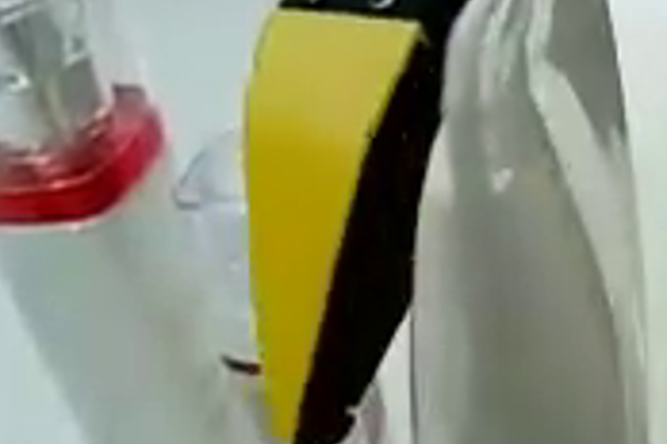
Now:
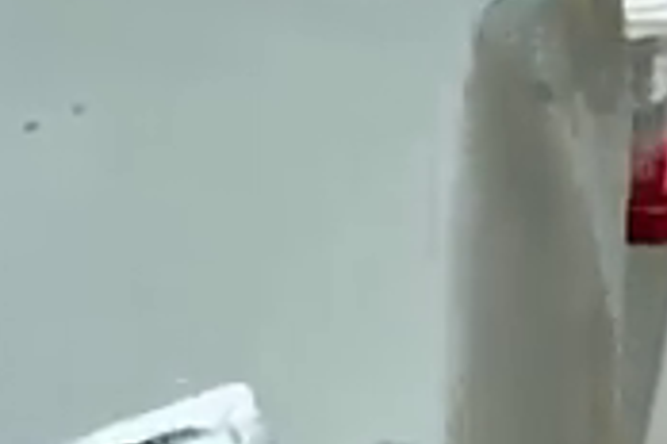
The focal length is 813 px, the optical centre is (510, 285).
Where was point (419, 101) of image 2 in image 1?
hidden
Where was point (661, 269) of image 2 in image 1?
[115, 239]
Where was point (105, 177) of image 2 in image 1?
out of view
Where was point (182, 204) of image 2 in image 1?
out of view
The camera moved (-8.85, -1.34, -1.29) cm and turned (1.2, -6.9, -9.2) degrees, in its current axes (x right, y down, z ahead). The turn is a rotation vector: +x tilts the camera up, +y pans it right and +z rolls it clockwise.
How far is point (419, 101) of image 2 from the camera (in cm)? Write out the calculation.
Same point in image 1: hidden, so can't triangulate
Depth ≈ 47.3 cm
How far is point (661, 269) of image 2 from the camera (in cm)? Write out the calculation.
Same point in image 1: (115, 239)
Lens distortion: too large to triangulate
Depth ≈ 16.7 cm
